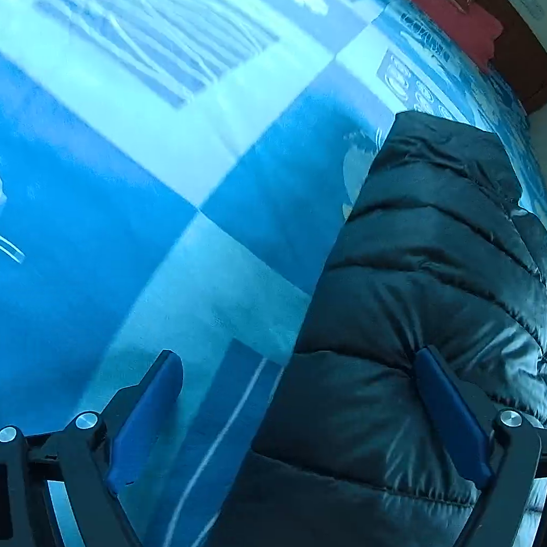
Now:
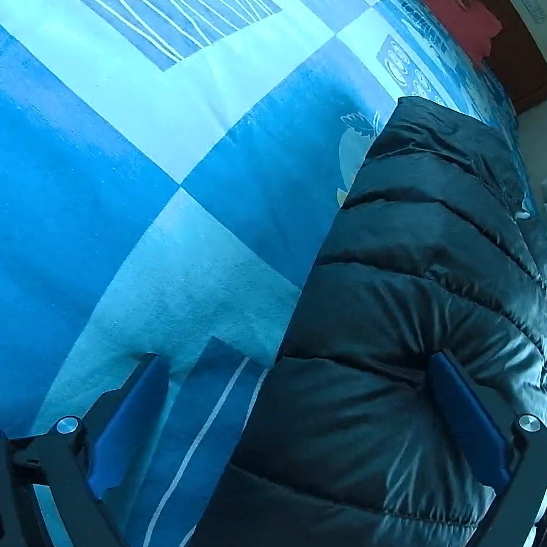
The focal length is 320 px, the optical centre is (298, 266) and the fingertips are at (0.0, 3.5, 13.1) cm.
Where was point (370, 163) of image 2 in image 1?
[372, 177]
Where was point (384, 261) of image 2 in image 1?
[382, 264]
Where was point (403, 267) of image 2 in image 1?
[400, 267]
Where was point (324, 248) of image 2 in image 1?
[330, 258]
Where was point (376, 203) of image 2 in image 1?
[376, 212]
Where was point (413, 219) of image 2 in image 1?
[407, 224]
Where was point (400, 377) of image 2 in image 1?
[396, 364]
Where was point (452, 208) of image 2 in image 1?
[445, 211]
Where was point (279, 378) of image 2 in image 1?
[291, 372]
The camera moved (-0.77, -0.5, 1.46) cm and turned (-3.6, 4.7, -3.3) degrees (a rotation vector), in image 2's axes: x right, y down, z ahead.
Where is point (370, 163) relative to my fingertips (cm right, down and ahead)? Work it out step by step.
Same point in image 1: (372, 177)
Lens distortion: small
With the camera's turn undone = (372, 177) rotated by (3.6, -4.7, 3.3) degrees = (352, 160)
Disparity in x = 352 - 370 = -18 px
Pixels from centre = 352 - 298 = 54 px
Depth = (focal length * move right - pixels from centre * move ahead) / disparity = (320 * (-0.77) - 54 * 1.46) / (-18) = (-246.4 - 78.84) / (-18) = -325.24 / (-18) = 18.1 cm
Right of the camera ~ 4.3 cm
Down from the camera ~ -6.2 cm
Offset = (right, down, depth) - fingertips = (4.3, -6.2, 18.1) - (0.0, 3.5, 13.1) = (4.3, -9.7, 5.0) cm
Between the fingers? no
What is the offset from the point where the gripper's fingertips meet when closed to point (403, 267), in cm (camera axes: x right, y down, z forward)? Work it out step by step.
Same point in image 1: (400, 267)
Lens distortion: small
With the camera's turn undone = (400, 267) rotated by (3.6, -4.7, 3.3) degrees = (372, 252)
Disparity in x = 372 - 403 = -31 px
Pixels from centre = 372 - 298 = 74 px
Depth = (focal length * move right - pixels from centre * move ahead) / disparity = (320 * (-0.77) - 74 * 1.46) / (-31) = (-246.4 - 108.04) / (-31) = -354.44 / (-31) = 11.4 cm
Right of the camera ~ 3.9 cm
Down from the camera ~ 0.0 cm
Offset = (right, down, depth) - fingertips = (3.9, 0.0, 11.4) - (0.0, 3.5, 13.1) = (3.9, -3.5, -1.7) cm
Between the fingers? no
